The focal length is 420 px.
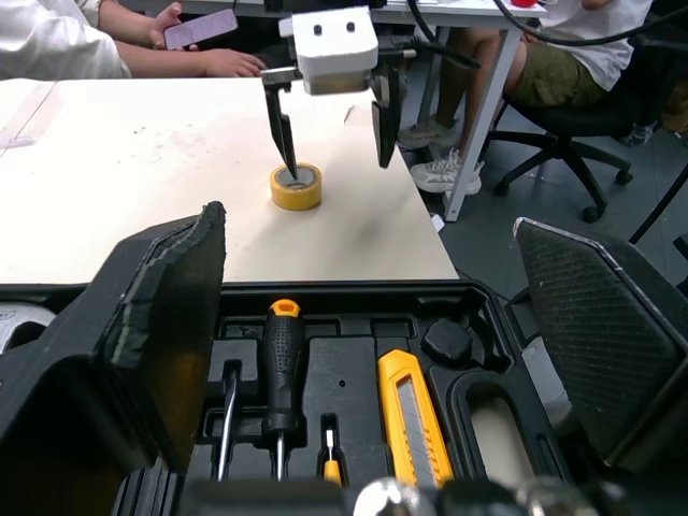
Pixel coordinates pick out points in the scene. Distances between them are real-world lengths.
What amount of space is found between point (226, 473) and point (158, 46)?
39.32 inches

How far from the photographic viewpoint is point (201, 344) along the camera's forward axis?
0.08 m

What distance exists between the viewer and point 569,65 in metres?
1.22

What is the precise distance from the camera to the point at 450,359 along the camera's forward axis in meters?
0.25

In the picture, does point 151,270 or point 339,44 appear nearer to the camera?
point 151,270

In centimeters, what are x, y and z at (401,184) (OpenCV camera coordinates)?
(5.7, -7.3, 42.5)

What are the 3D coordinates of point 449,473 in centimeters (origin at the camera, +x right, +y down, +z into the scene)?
(5.1, 10.4, 20.1)

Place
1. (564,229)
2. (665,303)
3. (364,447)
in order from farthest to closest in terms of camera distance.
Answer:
1. (364,447)
2. (564,229)
3. (665,303)

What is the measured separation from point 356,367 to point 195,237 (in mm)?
182

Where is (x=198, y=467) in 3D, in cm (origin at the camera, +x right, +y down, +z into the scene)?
(-6.8, 9.8, 19.6)

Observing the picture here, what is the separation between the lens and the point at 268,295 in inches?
10.37

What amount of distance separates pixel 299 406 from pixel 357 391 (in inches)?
1.29

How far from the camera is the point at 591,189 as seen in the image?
1449mm

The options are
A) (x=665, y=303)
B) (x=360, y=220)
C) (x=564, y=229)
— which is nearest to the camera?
(x=665, y=303)

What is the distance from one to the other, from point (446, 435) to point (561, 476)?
2.17 inches

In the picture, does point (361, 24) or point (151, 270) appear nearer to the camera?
point (151, 270)

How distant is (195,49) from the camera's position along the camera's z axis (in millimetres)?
904

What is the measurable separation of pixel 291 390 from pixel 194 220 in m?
0.16

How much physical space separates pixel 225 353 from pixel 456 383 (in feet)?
0.43

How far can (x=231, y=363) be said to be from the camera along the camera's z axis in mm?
238

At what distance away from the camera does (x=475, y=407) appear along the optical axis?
232mm

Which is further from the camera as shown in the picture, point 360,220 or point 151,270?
point 360,220

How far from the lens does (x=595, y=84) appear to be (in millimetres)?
1239
